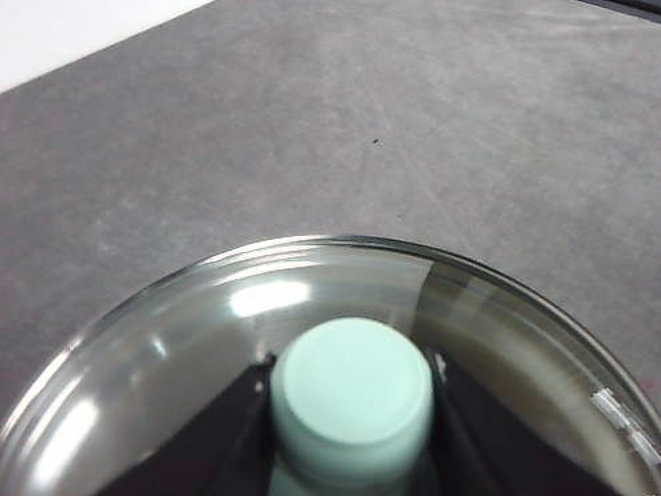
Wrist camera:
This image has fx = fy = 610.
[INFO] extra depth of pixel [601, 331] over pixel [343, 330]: 23.6cm.
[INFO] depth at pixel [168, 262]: 38.4cm.
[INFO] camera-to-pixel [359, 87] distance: 54.1cm.
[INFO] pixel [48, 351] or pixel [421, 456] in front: Pixel [421, 456].
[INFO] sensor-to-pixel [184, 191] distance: 43.4cm.
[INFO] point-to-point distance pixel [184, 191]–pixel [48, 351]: 14.5cm.
